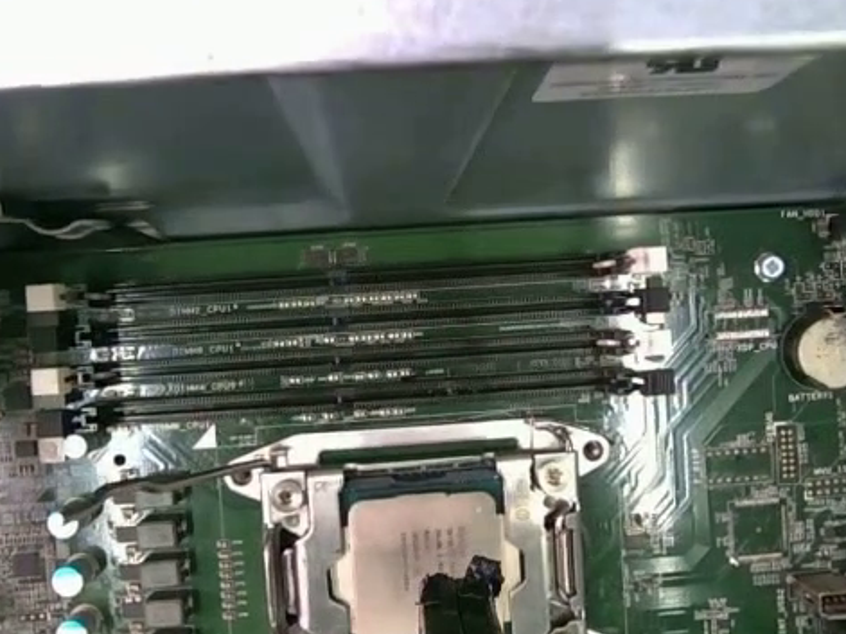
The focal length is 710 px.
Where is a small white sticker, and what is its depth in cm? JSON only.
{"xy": [692, 76], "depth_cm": 8.4}
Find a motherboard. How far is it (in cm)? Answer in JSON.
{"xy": [721, 363], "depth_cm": 19.6}
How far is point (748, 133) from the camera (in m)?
0.116
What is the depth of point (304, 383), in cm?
19.0
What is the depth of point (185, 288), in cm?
18.8
